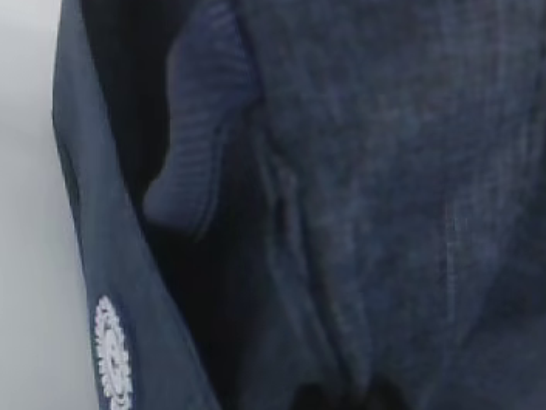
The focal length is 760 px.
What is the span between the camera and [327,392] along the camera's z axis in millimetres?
112

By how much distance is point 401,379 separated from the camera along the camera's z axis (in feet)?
0.415

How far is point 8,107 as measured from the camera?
1.050 ft

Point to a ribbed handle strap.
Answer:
(197, 129)

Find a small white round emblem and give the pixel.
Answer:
[113, 358]

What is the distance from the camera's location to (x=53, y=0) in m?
0.354

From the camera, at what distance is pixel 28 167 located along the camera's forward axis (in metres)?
0.309

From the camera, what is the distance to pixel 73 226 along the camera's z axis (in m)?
0.301

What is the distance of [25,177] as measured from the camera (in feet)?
1.005

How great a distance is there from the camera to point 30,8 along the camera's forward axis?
1.141ft
